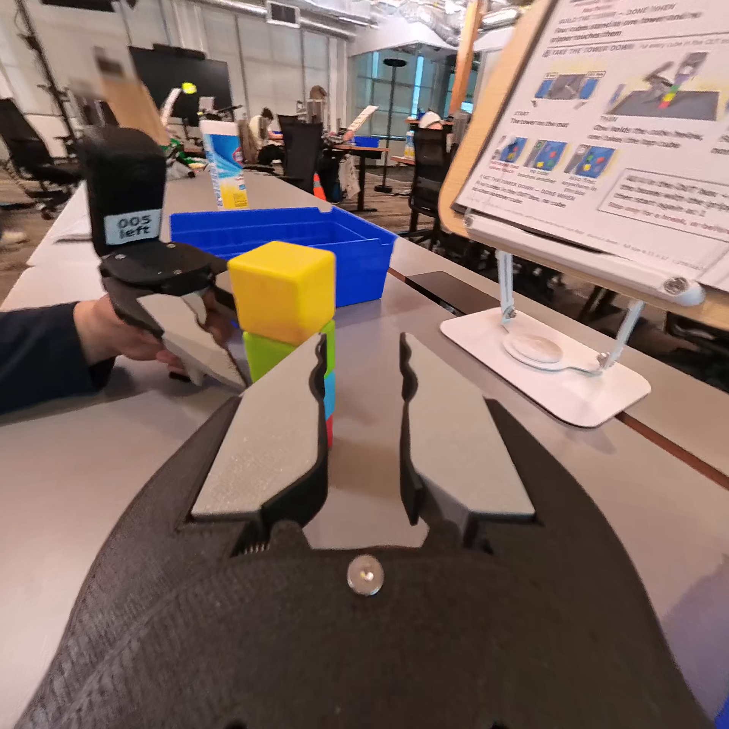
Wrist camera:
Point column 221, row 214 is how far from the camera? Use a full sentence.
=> Point column 221, row 214 has a depth from the camera of 495 mm.
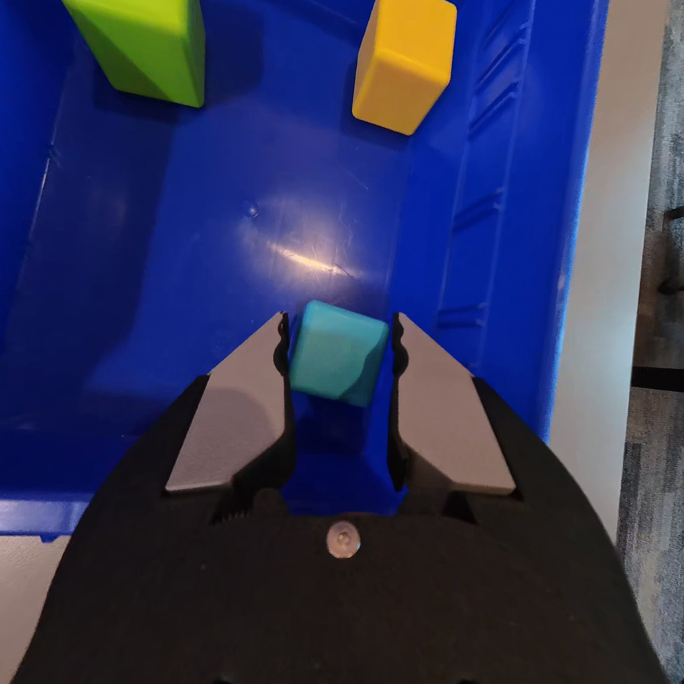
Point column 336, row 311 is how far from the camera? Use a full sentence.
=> Point column 336, row 311 has a depth from the camera of 119 mm.
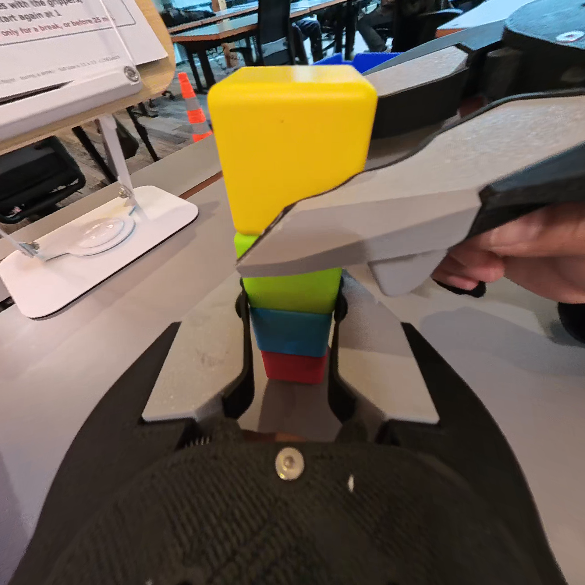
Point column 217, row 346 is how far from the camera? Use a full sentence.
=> Point column 217, row 346 has a depth from the camera of 82 mm.
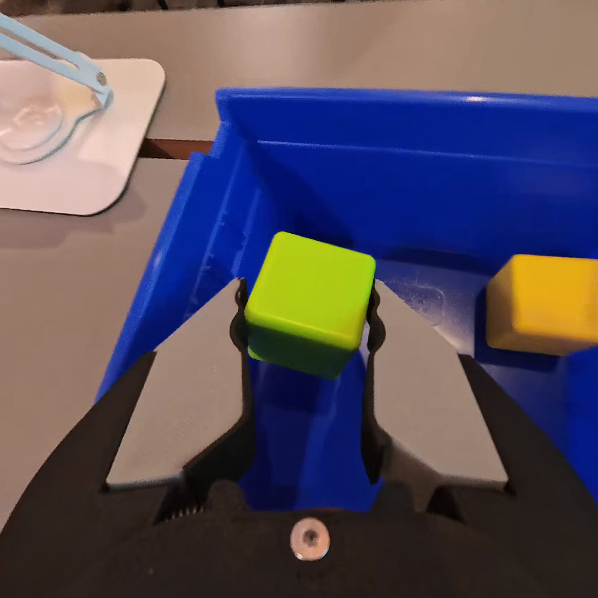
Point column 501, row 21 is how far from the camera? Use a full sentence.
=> Point column 501, row 21 has a depth from the camera of 272 mm.
